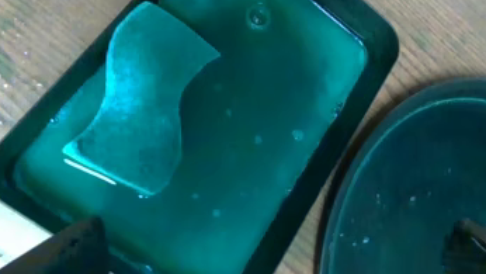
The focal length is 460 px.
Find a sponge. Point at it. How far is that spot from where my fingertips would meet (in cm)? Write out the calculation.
Where the fingertips would meet: at (272, 242), depth: about 9.5 cm
Sponge: at (125, 145), depth: about 29.2 cm
Forward = object depth - fingertip depth = 29.2 - 9.5 = 19.7 cm
Right of the fingertips: about -9.6 cm
Down from the fingertips: about 0.8 cm
Straight-line distance = sqrt(forward^2 + right^2 + down^2) = sqrt(19.7^2 + (-9.6)^2 + 0.8^2) = 21.9 cm
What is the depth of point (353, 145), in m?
0.384
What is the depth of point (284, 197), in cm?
35.4
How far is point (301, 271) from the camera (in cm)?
35.0
